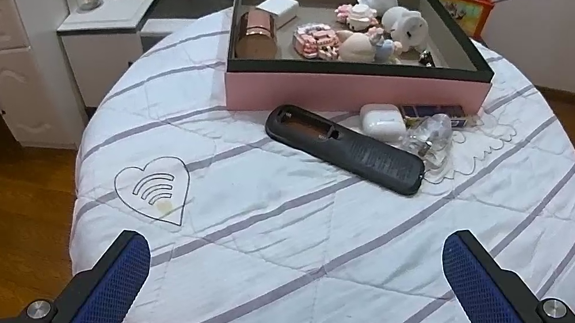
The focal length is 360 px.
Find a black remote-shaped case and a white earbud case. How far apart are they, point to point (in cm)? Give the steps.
Black remote-shaped case: pixel (345, 148), depth ~ 31.1 cm
White earbud case: pixel (382, 119), depth ~ 33.4 cm
Difference in the image plane ~ 4.8 cm
Depth difference = 33.4 - 31.1 = 2.3 cm
Distance = sqrt(difference in the image plane**2 + depth difference**2) = sqrt(4.8**2 + 2.3**2) = 5.3 cm
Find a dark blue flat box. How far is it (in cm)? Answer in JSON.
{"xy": [434, 111], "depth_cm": 35.6}
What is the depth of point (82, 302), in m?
0.068
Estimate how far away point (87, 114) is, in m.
1.220
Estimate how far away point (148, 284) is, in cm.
22.1
